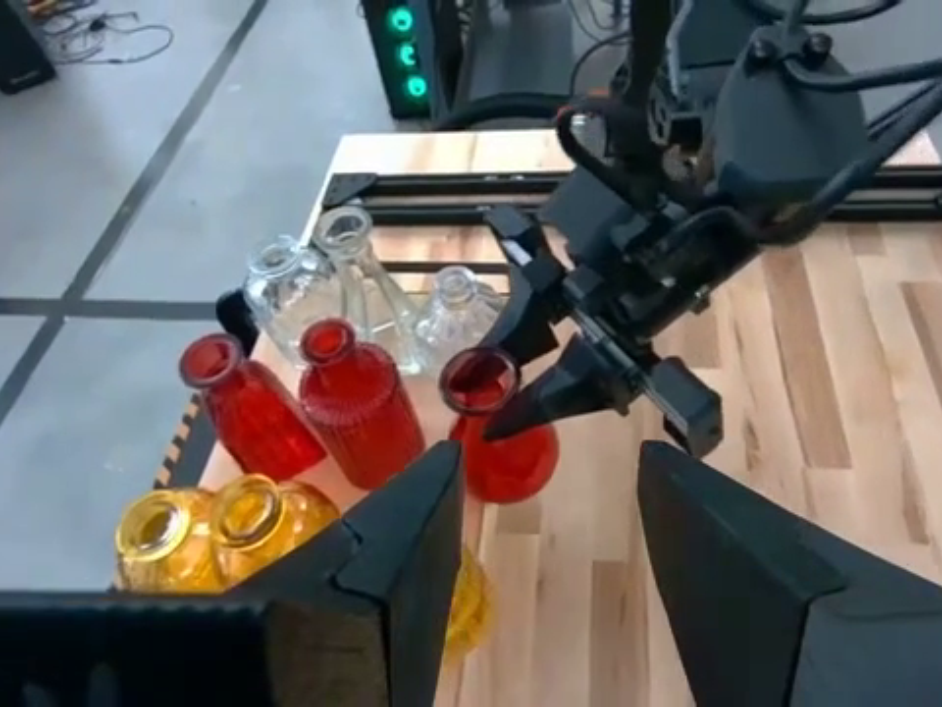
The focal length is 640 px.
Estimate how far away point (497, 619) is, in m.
0.50
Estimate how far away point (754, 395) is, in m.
0.60
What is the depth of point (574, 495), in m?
0.56
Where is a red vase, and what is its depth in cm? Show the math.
Position in the image: (269, 440)
Edges: (216, 427), (282, 385)
Size in pixels = √((282 − 216)² + (427 − 385)²) = 78 px
Real size ≈ 4.4 cm
Depth = focal length × real size / size in pixels = 640 × 4.4 / 78 = 36.1 cm
